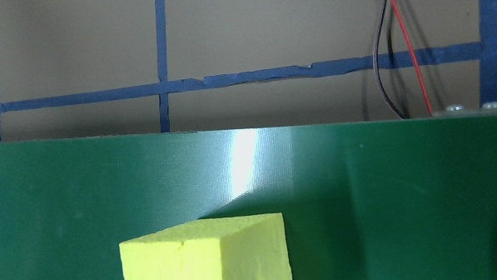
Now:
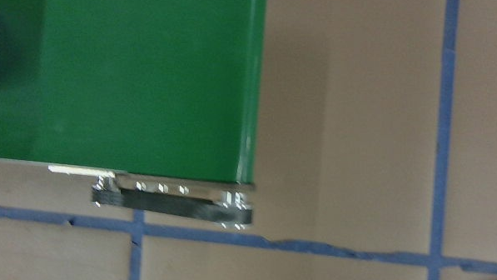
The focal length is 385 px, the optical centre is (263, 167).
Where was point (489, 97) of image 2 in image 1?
out of view
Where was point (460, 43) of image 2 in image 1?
out of view
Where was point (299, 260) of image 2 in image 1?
out of view
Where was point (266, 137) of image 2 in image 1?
out of view
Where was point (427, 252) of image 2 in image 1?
out of view
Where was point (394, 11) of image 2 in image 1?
out of view
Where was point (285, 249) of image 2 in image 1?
out of view
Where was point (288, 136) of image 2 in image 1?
out of view
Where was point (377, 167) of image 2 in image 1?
out of view
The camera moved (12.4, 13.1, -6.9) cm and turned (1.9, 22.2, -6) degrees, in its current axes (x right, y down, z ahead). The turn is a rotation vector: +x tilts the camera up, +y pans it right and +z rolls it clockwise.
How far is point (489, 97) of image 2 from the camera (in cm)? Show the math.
In image 1: out of view, so can't triangulate
Depth ~ 30.4 cm
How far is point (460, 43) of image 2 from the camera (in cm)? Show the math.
In image 1: out of view, so can't triangulate
Depth ~ 30.5 cm
